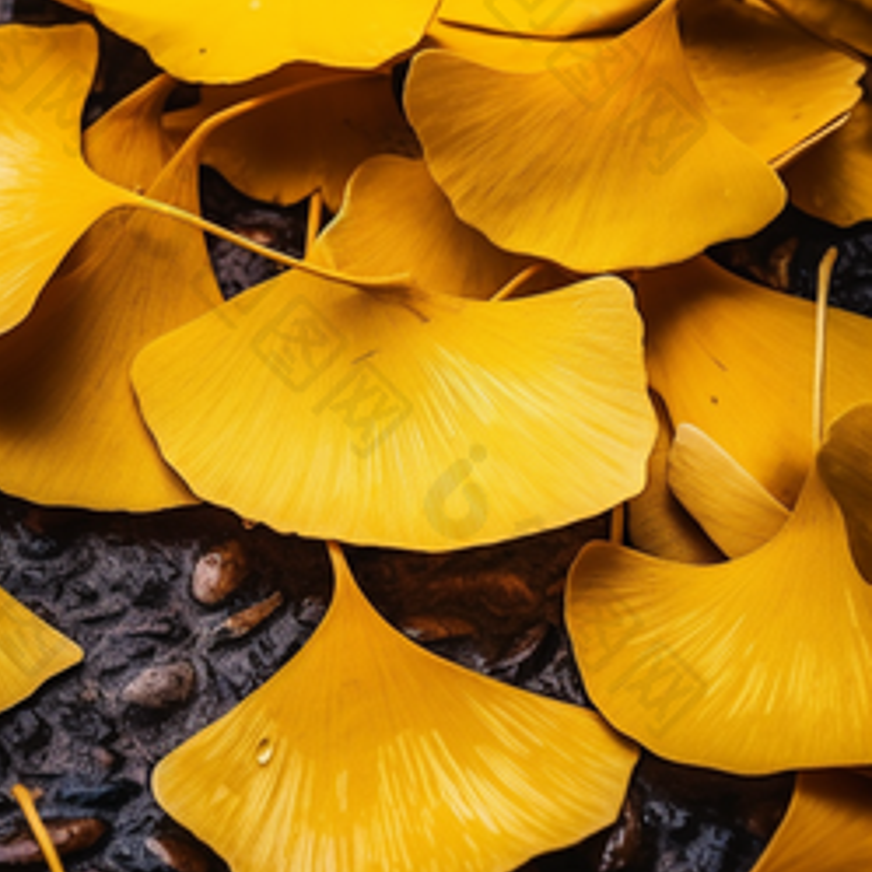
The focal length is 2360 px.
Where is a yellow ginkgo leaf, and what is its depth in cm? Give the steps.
Location: (404, 411)
Edges: (141, 404), (649, 414)
Span in pixels = sqrt((649 - 141)^2 + (414 - 404)^2) = 508 px
Actual span: about 6.5 cm
Depth = focal length * actual span / span in pixels = 2360 * 6.5 / 508 = 30.2 cm
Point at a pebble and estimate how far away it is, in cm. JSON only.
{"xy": [33, 852], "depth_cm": 29.8}
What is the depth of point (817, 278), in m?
0.336
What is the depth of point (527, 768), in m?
0.289
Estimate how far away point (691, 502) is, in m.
0.305
